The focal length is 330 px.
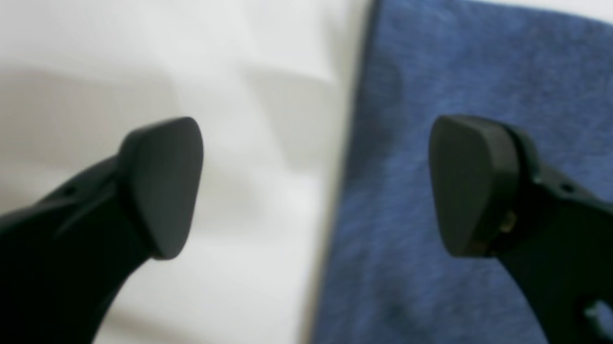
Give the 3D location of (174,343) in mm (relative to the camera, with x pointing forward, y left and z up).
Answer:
(165, 63, -82)

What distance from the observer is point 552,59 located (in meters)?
0.128

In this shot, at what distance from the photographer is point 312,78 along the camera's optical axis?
140mm

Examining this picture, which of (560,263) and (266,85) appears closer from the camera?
(560,263)

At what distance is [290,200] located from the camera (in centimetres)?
14.8

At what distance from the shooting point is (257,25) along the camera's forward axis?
0.139 meters

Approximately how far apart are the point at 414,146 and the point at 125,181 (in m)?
0.107

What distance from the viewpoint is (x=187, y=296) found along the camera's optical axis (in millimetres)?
161

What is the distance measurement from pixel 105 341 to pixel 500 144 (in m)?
0.192

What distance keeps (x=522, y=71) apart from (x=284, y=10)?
4.04 inches

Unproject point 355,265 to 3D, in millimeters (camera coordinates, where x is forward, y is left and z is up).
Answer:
(149, -22, -42)

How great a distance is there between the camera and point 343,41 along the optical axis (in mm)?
136

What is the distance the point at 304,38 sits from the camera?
0.138 meters

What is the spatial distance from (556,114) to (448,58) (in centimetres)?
5.1

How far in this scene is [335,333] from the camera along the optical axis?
156 millimetres

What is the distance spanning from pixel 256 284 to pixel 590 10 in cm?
18.4

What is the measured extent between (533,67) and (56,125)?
0.683 feet

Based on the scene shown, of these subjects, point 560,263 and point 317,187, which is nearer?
point 560,263

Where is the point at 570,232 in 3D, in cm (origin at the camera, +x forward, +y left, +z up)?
(5.9, -4.9, -1.1)

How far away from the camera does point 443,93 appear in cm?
13.4
